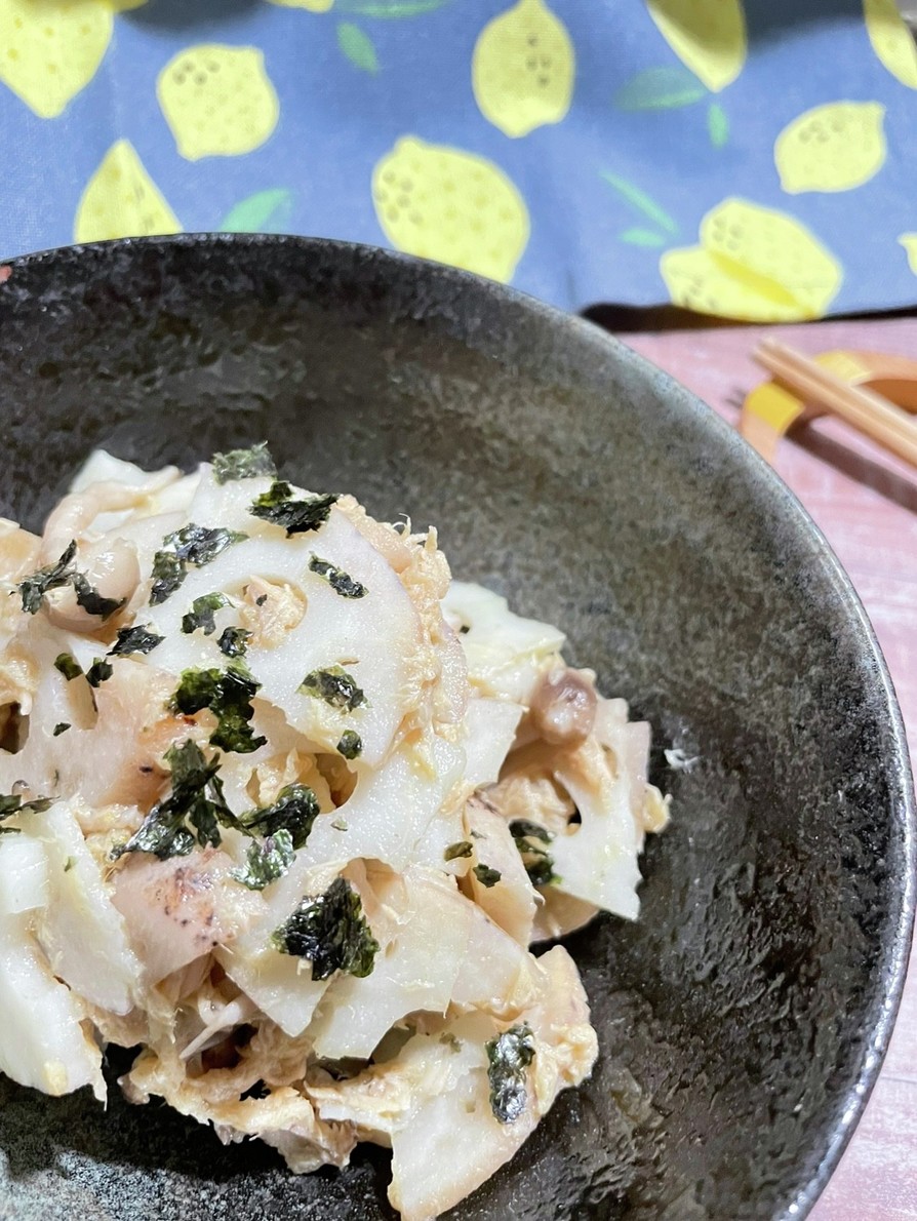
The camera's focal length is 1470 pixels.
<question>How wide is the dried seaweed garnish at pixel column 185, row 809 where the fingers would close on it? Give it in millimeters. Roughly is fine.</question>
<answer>13</answer>
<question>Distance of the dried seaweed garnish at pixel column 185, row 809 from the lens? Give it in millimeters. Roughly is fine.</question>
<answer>236</answer>
